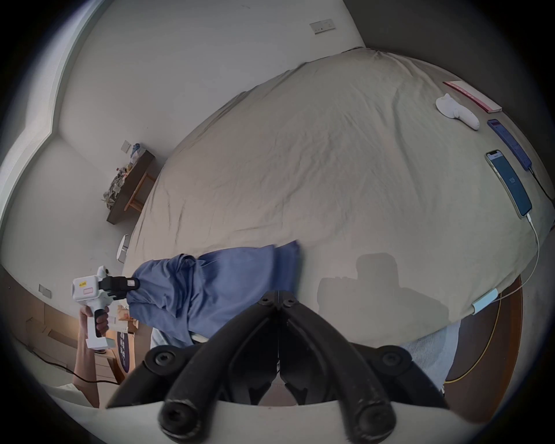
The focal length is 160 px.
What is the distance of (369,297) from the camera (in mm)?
171

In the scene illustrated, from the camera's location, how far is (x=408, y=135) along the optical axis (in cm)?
23.3

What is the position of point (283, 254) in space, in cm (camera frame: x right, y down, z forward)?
(0.9, 4.7, 23.5)

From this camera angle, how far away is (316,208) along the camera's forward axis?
26.9 cm

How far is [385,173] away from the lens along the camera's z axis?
0.231 meters

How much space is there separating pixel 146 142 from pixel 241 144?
1.612 metres

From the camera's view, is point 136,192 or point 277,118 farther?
point 136,192

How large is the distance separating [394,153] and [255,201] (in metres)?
0.296

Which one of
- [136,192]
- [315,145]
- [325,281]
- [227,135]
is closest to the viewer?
[325,281]

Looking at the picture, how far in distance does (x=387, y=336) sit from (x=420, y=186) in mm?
221

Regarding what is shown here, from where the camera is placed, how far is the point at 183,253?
406 mm

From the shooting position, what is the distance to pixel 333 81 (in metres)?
0.479

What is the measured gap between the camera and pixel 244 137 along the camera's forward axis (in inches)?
21.61

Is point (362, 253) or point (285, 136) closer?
point (362, 253)

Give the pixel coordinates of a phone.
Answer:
(509, 183)

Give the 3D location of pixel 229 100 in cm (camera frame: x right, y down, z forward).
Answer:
(-41.3, -103.6, 111.3)

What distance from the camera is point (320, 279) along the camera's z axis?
0.213 metres

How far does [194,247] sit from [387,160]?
47.1cm
